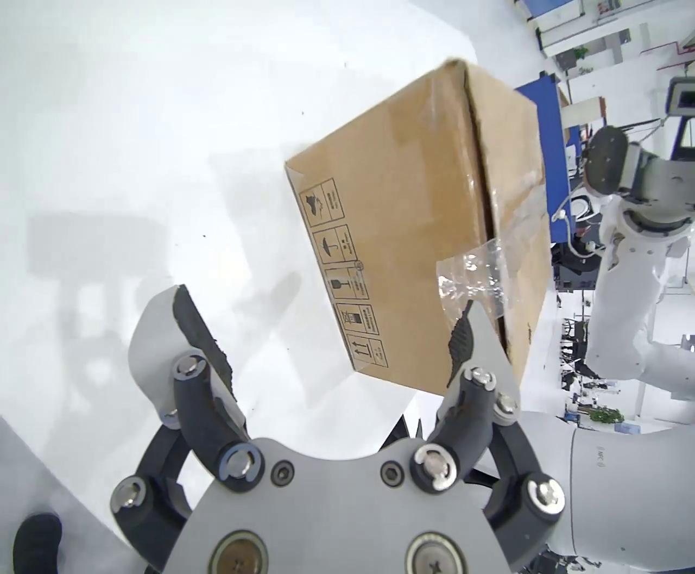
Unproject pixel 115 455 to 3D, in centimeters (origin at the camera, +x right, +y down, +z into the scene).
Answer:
(-13.9, 10.2, 15.3)

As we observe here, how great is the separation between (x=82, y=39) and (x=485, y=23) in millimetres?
4532

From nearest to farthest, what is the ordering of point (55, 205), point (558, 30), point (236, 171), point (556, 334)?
point (55, 205), point (236, 171), point (558, 30), point (556, 334)

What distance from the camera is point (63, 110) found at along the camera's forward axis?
0.438ft

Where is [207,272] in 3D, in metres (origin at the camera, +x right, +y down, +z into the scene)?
(-0.098, -0.015, 0.196)

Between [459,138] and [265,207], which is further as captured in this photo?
[265,207]

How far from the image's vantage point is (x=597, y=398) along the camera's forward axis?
6.512 metres

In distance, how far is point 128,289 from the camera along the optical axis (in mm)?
161

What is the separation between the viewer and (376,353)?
0.859 ft

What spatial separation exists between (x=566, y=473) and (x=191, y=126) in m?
0.681

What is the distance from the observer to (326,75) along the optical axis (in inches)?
11.08

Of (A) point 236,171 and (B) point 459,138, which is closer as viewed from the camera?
(B) point 459,138

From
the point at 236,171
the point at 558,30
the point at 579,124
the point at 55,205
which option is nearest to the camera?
the point at 55,205

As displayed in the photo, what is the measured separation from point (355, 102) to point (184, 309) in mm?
343

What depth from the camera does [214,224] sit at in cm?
19.9

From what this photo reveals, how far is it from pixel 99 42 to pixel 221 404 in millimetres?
233

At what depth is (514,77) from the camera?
3353 mm

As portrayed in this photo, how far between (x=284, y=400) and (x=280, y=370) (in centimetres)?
3.0

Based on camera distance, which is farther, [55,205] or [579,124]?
[579,124]

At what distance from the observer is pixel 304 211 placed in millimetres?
247

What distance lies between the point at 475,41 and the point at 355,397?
3959 mm

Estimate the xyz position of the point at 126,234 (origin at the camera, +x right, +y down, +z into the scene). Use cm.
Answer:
(-13.4, -3.7, 16.0)

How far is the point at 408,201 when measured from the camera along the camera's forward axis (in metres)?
0.175
